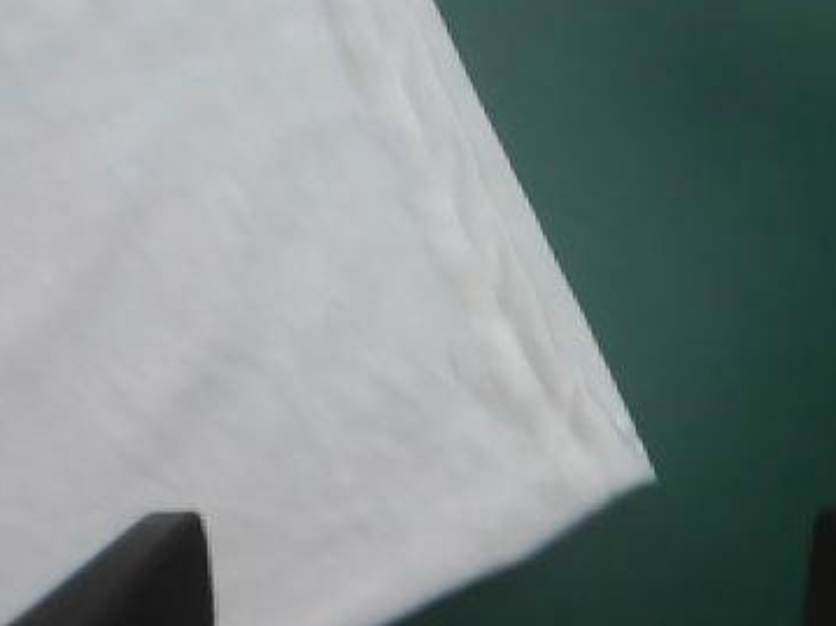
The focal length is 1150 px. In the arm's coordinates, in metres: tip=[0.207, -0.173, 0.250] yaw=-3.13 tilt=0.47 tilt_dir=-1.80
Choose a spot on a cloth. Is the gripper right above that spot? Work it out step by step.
Cloth: pixel (152, 219)
Going straight down, the gripper lands at: (436, 481)
Error right in the image ≈ -0.068 m
Error up in the image ≈ 0.067 m
Image right, in the arm's axes = (cos(yaw), sin(yaw)) = (cos(-3.13), sin(-3.13)) = (-1.000, -0.012)
Image up, in the arm's axes = (-sin(yaw), cos(yaw)) = (0.012, -1.000)
Move = error right * image right + error up * image up = -0.068 * (-1.000, -0.012) + 0.067 * (0.012, -1.000) = (0.069, -0.066) m
Target = tip + move = (0.207, -0.173) + (0.069, -0.066) = (0.276, -0.239) m
Length of the move = sqrt(0.069^2 + (-0.066)^2) = 0.095 m
Lined up (within 0.02 m)? 0.095 >= 0.02, so no
